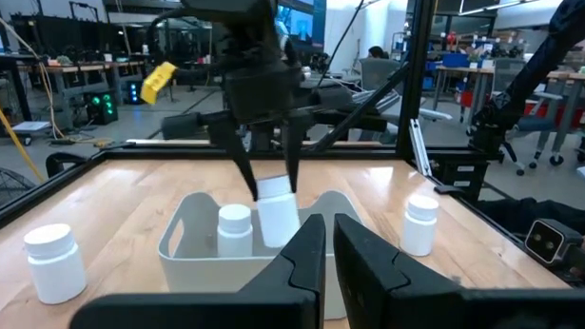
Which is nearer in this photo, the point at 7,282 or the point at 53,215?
the point at 7,282

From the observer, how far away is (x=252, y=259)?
255mm

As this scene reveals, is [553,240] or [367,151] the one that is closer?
[553,240]

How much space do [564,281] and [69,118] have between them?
4115 millimetres

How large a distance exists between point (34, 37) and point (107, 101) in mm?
859

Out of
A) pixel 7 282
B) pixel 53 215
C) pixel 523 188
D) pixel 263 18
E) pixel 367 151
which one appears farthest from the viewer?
pixel 523 188

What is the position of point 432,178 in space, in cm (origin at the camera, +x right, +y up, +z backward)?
(30.7, -3.0, -66.7)

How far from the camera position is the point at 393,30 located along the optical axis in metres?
3.553

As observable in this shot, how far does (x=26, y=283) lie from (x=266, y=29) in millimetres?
366

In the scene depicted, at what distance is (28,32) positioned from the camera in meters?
3.196

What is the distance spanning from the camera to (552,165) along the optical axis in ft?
10.075

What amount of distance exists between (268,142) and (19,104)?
3.818 m

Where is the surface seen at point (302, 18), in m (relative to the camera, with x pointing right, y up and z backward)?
(0.051, 0.694, -1.470)

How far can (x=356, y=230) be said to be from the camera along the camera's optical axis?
0.291 feet

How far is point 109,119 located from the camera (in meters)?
3.677

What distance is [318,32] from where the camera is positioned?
64.91 inches

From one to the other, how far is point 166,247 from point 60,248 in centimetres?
12.2

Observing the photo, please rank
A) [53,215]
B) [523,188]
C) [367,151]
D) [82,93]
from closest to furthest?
[53,215] → [367,151] → [523,188] → [82,93]

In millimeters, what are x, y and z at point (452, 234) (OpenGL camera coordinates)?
(236, -103, -447)

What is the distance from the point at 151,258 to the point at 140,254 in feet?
0.059

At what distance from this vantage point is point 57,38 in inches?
131.71

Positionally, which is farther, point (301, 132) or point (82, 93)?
point (82, 93)

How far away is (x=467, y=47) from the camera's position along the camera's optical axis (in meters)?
3.989
